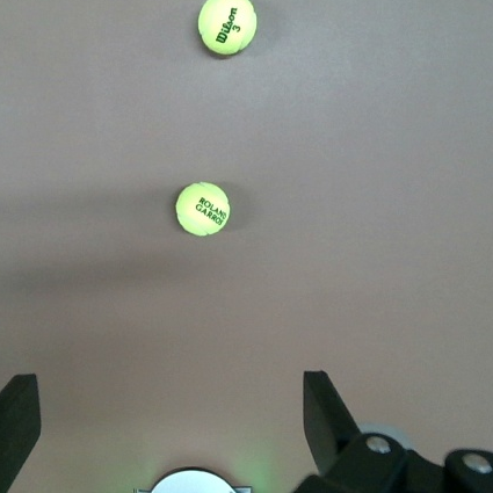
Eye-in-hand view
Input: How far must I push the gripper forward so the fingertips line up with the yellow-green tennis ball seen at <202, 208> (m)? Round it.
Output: 0.40m
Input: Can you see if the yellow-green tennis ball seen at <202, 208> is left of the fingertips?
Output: No
